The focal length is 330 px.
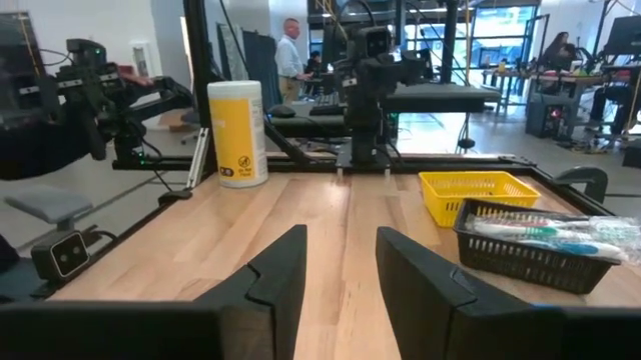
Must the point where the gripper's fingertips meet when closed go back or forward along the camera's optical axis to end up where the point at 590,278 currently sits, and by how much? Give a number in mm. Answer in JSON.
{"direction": "forward", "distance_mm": 222}

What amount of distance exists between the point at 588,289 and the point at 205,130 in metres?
0.717

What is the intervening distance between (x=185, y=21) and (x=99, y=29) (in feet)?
14.397

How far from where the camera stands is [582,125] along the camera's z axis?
13.691 feet

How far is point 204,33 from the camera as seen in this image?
0.686 meters

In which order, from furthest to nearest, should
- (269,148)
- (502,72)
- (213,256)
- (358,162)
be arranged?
(502,72) > (269,148) > (358,162) > (213,256)

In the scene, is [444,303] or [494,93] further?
[494,93]

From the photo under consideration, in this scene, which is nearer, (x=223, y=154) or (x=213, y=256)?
(x=213, y=256)

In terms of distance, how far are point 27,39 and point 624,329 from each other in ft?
16.127

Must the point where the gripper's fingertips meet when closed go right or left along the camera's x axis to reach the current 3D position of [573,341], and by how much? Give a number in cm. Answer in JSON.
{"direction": "right", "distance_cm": 1.8}

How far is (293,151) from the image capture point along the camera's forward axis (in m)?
0.765

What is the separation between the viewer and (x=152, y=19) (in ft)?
14.630

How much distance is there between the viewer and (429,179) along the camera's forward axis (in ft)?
1.889

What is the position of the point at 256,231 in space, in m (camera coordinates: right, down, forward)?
(-0.094, 0.077, 0.506)

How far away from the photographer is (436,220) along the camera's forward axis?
1.688 feet

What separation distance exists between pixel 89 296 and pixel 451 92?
3.493 ft

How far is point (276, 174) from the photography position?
2.496 ft

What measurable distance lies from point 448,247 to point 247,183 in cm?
41.2

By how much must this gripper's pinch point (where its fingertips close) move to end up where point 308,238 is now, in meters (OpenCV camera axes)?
(-0.023, 0.065, 0.373)

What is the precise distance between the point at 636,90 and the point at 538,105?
3.126 feet

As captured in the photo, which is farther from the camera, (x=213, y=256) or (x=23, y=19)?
(x=23, y=19)

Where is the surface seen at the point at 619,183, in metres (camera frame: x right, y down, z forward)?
(2.800, 0.012, 2.985)

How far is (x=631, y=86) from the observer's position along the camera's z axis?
369.7 cm

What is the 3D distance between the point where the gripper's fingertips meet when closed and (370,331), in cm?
24.2

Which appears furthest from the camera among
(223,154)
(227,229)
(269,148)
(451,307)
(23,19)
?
(23,19)

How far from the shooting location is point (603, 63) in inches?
155.29

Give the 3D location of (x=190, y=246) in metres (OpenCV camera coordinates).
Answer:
(-0.184, 0.093, 0.470)
